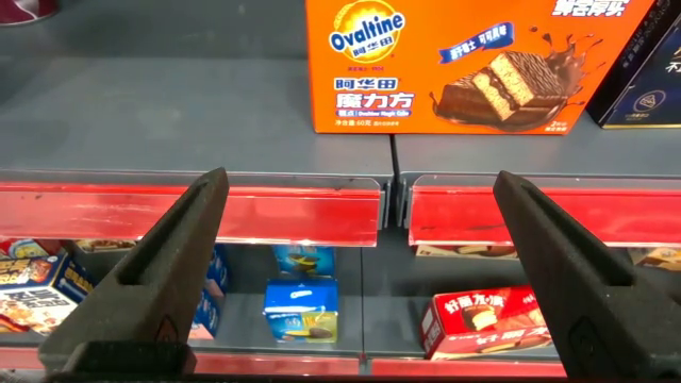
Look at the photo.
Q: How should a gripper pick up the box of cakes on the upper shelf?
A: Grip it gently by its sides and keep it level, so the thin carton and the cakes inside aren't crushed.
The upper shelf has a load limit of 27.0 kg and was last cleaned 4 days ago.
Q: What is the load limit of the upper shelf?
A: The upper shelf's load limit is 27.0 kg.
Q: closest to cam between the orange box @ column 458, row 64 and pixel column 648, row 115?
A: Of the orange box @ column 458, row 64 and pixel column 648, row 115, nearest the camera position is the orange box @ column 458, row 64.
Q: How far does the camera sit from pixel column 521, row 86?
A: Along the camera's viewing axis, pixel column 521, row 86 is 0.206m out.
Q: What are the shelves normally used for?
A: They are used to hold and display packaged goods, such as snacks, so people can pick them out.
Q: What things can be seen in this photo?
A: There are dark grey shelves with red front strips, a large orange Ovaltine box, a dark blue box, several smaller red and blue snack boxes, and two black gripper fingers.
